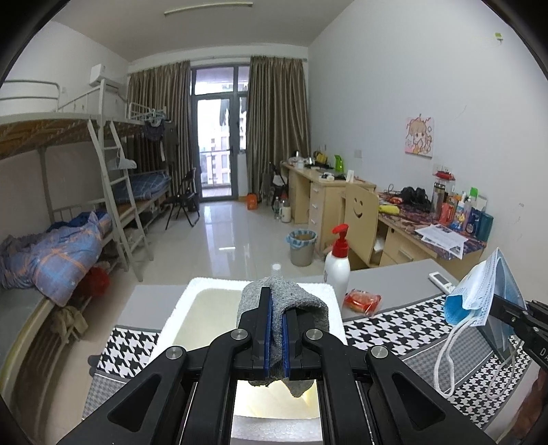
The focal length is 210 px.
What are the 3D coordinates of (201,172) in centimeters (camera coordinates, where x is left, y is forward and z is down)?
(139.7, 370.0, -124.5)

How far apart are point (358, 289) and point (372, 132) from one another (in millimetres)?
1934

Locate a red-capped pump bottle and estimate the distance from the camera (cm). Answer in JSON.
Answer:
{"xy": [337, 267], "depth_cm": 33.6}

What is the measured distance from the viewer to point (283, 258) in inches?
82.48

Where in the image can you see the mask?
[476, 294]

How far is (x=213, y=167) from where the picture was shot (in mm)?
3706

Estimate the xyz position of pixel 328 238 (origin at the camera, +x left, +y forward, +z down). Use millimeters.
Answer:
(-508, 1995, 4)

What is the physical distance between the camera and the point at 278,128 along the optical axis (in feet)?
11.178

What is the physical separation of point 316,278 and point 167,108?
3883mm

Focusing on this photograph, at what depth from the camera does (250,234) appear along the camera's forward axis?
2.601 meters

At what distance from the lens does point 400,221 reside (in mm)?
945

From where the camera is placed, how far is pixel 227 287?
0.805 feet

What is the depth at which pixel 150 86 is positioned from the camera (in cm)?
258.2

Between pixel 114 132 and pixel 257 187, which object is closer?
pixel 114 132

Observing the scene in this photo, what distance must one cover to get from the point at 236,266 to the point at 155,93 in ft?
11.368

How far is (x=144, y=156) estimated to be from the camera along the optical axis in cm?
309.9

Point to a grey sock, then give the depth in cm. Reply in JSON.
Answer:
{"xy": [291, 303], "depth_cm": 9.7}

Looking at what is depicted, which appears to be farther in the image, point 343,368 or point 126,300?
point 126,300

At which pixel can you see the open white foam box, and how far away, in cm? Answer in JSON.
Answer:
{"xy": [185, 308], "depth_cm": 20.7}

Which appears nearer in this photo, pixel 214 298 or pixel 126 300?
pixel 214 298

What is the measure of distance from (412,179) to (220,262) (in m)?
1.883
